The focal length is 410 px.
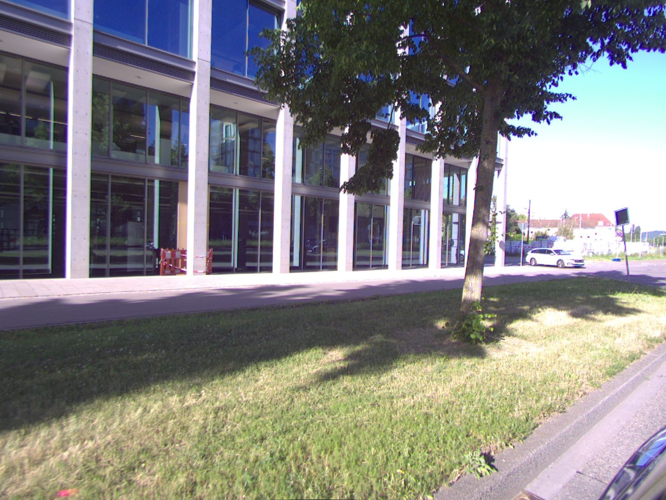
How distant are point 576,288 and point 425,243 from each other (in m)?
13.7

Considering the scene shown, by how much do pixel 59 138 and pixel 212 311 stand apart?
10.8 meters

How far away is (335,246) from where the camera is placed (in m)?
23.5

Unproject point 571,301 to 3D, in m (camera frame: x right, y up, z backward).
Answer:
(5.85, -1.22, -10.40)

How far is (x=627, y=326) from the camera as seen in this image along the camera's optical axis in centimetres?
714

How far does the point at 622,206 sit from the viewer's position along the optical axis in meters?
17.8

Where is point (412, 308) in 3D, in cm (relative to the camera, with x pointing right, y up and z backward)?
(166, -117, -873)

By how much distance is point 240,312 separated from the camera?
8367 millimetres

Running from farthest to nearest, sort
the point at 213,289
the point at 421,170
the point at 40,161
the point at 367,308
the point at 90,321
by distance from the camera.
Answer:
the point at 421,170
the point at 40,161
the point at 213,289
the point at 367,308
the point at 90,321

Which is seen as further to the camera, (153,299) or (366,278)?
(366,278)

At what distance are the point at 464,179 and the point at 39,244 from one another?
2840 cm

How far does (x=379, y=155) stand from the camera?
747 centimetres

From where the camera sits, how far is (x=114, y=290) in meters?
9.96

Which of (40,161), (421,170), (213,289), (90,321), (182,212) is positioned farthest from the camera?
(421,170)

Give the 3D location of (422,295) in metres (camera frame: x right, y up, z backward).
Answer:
(2.35, -1.15, -10.93)

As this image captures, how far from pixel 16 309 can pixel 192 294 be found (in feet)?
11.6

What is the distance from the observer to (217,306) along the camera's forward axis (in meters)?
8.67

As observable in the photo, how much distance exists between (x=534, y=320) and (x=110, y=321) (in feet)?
25.0

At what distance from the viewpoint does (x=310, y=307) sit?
29.5 ft

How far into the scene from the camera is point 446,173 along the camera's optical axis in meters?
24.6

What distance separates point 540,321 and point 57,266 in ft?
50.2

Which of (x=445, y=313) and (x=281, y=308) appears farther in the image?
(x=281, y=308)

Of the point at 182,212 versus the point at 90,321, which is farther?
the point at 182,212
